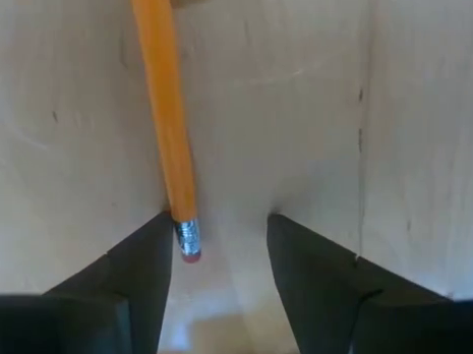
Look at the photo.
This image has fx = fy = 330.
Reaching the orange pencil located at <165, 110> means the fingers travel 1 inch to the left, 2 inches up and 1 inch back.
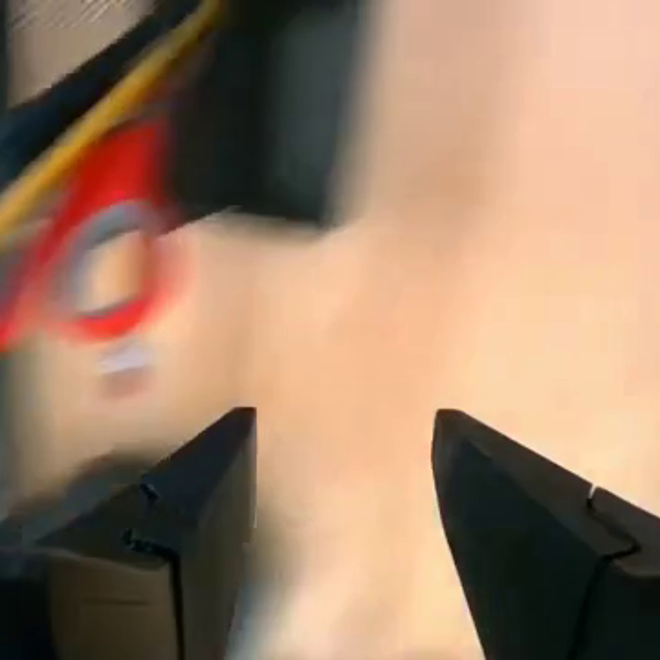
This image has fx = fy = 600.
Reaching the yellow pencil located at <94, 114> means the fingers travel 3 inches to the left, 2 inches up and 4 inches forward.
